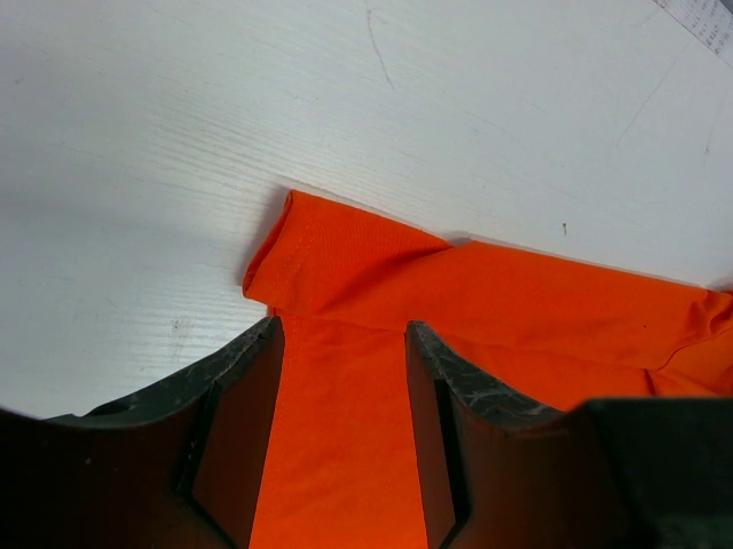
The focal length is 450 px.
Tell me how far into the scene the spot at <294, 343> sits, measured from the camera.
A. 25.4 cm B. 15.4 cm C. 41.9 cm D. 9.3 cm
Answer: A.
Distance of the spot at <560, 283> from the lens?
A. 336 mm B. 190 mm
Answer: A.
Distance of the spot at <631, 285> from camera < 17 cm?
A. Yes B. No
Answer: B.
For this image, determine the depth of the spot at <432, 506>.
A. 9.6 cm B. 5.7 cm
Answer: A.
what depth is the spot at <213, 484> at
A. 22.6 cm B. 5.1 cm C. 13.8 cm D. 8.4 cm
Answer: D.
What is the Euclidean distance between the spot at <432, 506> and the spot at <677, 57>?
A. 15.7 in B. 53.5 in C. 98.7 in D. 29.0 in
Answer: A.
